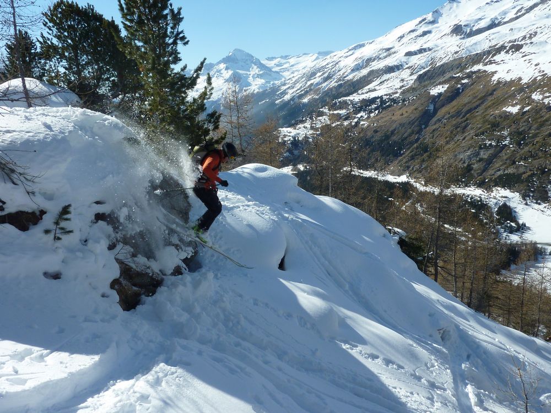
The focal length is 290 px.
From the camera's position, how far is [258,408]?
4.81 meters

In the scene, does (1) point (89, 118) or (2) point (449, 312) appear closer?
(1) point (89, 118)

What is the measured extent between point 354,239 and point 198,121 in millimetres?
12353

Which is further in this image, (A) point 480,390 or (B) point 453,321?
(B) point 453,321

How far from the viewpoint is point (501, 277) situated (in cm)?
3328

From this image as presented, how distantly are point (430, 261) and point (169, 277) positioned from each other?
23757mm

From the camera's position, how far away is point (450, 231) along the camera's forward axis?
25.1m

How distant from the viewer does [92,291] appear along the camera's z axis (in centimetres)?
552

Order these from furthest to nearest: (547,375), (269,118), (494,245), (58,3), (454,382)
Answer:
(269,118) → (494,245) → (58,3) → (547,375) → (454,382)

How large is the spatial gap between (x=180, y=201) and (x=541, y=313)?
134 feet

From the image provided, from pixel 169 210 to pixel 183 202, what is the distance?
762 millimetres

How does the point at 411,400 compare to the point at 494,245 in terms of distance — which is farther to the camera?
the point at 494,245

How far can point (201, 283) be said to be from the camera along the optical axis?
7.08 meters

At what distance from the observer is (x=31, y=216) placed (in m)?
5.41

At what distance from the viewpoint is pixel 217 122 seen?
797 inches

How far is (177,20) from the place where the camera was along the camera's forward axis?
17.8 meters

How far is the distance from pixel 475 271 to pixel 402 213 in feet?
27.8

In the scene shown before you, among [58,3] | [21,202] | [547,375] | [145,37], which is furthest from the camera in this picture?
[58,3]

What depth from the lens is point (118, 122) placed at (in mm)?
7738

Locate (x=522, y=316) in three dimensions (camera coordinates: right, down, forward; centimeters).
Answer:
(2555, 1145, 2984)

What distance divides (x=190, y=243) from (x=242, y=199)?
553 cm

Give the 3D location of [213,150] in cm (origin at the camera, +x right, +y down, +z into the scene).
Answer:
(-172, -155, 797)

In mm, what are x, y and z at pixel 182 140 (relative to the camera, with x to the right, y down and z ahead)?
(-5721, -4067, 17641)
